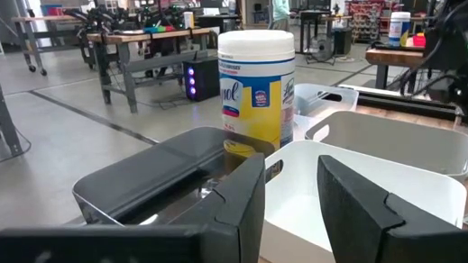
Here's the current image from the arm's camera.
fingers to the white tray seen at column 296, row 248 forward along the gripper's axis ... 4 in
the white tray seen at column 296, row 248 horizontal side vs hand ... Right
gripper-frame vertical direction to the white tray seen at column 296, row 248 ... Down
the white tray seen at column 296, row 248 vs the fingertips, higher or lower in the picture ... Lower
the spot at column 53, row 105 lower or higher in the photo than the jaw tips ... Higher
